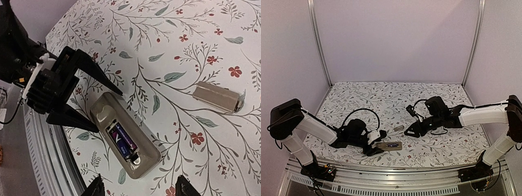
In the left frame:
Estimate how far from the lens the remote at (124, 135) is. 20.0 centimeters
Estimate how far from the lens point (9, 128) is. 47.8 centimeters
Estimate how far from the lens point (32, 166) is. 32.4 centimeters
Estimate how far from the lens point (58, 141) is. 29.8 centimeters
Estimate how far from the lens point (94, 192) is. 7.3 centimeters
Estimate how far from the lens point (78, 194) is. 23.5 centimeters
